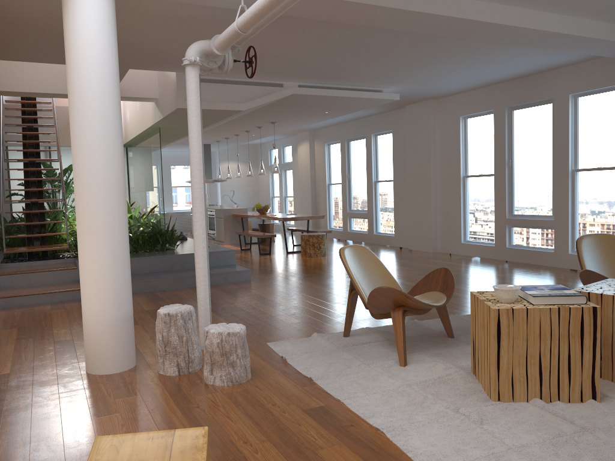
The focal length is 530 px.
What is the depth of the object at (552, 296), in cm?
299.8
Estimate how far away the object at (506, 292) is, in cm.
296.8
